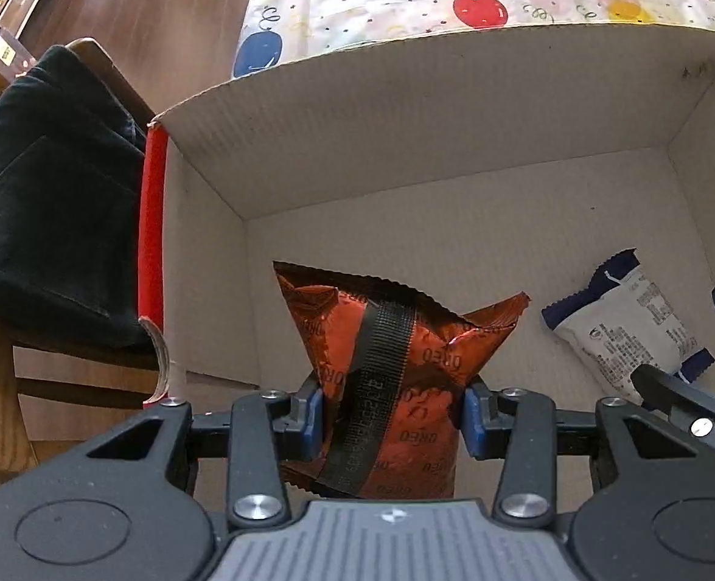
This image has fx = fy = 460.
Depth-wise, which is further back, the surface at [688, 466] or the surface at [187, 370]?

the surface at [187, 370]

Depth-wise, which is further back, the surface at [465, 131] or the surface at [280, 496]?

the surface at [465, 131]

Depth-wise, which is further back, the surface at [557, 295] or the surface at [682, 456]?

the surface at [557, 295]

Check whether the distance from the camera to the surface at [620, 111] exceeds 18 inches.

no

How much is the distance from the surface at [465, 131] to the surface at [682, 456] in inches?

7.1 inches

